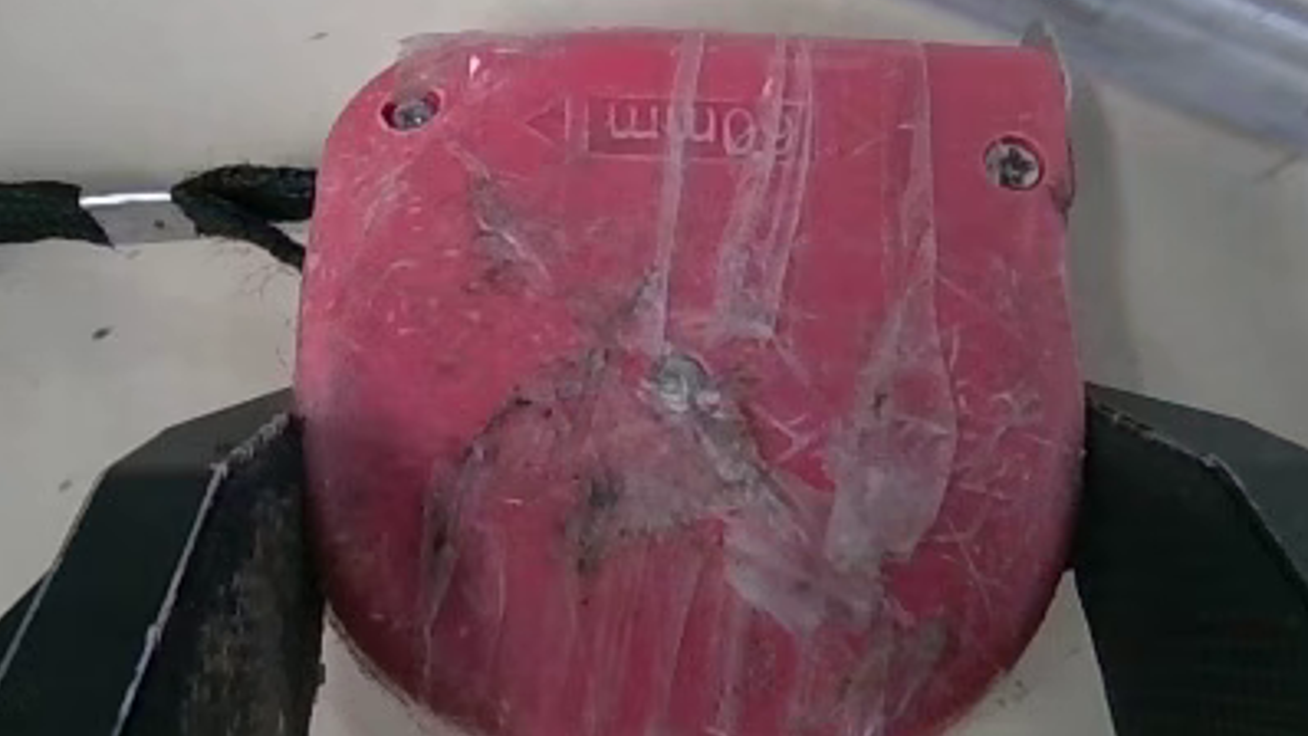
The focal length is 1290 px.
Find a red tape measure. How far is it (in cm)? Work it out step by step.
Location: (681, 497)
Edge pixels: (300, 412), (1079, 412)
Size in the image = 1079 - 300 = 779 px
True size ≈ 5.5 cm
Depth = focal length · true size / size in the image = 1290 · 5.5 / 779 = 9.1 cm
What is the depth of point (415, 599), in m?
0.088
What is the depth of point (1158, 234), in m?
0.114
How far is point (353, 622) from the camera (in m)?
0.088
